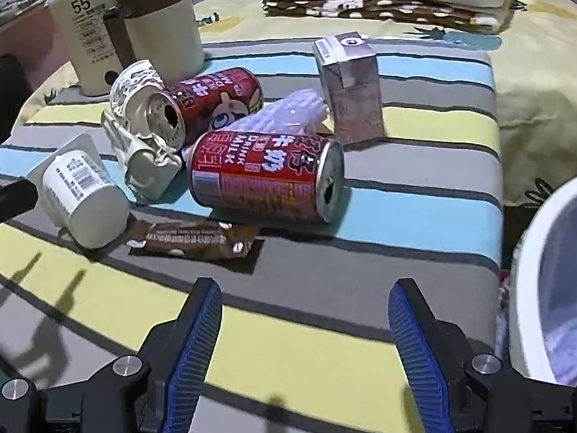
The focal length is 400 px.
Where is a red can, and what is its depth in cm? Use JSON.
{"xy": [284, 177], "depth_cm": 21.2}
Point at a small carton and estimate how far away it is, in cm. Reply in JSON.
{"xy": [348, 69], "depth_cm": 25.1}
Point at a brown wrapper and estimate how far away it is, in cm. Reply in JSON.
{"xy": [194, 241], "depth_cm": 23.2}
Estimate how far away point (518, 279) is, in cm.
17.6
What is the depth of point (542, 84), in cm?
46.3
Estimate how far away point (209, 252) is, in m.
0.23
